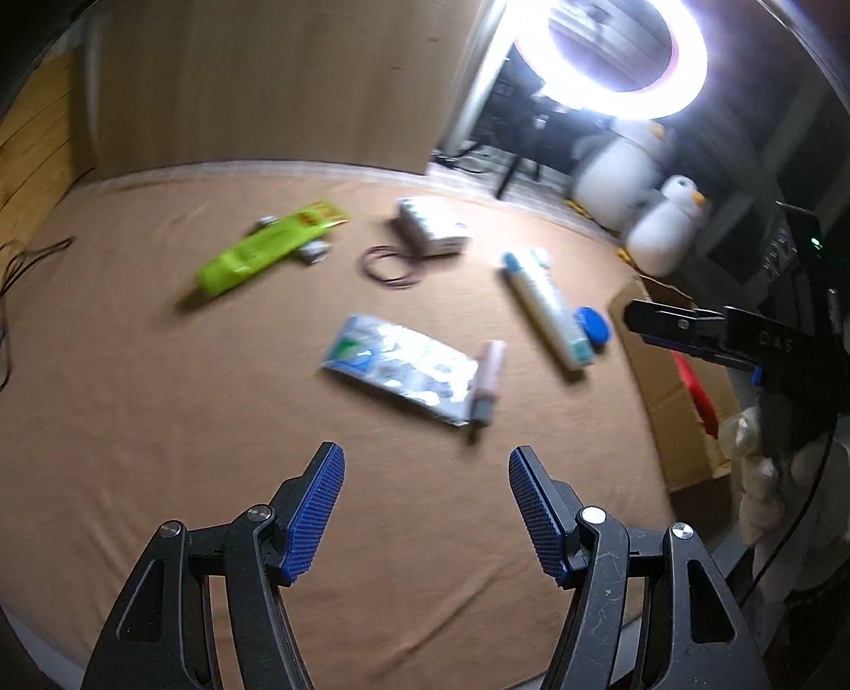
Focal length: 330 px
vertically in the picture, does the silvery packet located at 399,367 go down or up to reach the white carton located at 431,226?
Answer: Up
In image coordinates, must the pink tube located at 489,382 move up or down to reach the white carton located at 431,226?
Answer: Up
